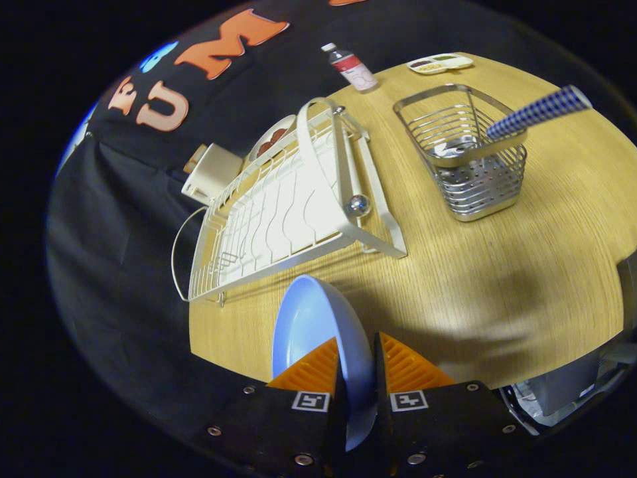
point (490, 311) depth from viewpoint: 12 cm
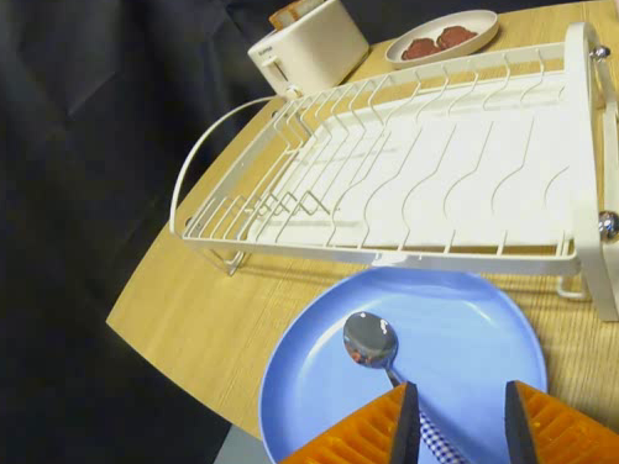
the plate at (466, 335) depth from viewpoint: 23 cm
